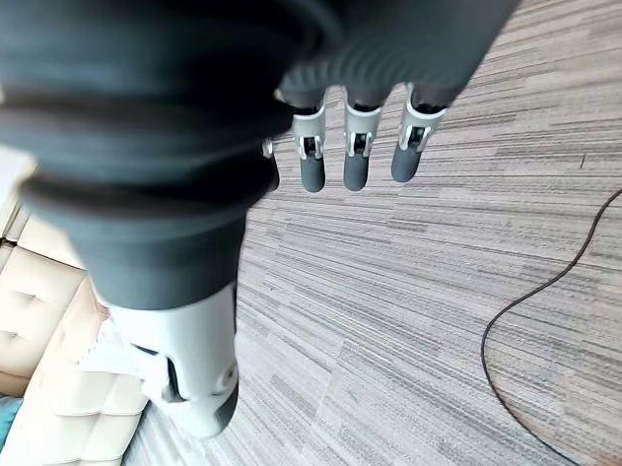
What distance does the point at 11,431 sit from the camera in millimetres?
1172

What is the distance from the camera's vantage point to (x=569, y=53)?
686 mm

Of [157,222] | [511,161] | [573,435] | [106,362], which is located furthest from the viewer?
[106,362]

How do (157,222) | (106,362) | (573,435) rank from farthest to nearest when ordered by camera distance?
(106,362) → (573,435) → (157,222)

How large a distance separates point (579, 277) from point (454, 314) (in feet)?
0.678

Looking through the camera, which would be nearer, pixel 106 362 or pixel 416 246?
pixel 416 246

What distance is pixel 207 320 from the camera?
0.059 metres

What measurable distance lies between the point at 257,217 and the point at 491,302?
0.852 m

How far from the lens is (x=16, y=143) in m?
0.045

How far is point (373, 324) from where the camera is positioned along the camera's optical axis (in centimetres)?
74.3

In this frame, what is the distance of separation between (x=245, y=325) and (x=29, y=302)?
119.2 centimetres

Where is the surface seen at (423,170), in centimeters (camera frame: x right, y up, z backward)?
(28.5, 15.7, -81.7)

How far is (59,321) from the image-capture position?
1.434m

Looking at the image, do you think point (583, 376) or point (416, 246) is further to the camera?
point (416, 246)

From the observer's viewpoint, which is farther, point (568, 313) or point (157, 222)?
point (568, 313)

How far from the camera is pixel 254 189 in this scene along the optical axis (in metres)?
0.062

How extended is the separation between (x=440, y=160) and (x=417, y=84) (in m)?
0.771

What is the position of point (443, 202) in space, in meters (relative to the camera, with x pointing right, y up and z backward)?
(0.307, 0.070, -0.747)

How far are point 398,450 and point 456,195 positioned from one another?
0.550 meters

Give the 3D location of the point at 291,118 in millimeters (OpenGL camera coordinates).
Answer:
(-4, 25, -70)

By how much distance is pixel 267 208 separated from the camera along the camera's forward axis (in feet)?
3.952

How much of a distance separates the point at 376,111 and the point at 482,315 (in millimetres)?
591

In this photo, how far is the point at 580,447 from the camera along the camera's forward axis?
451mm
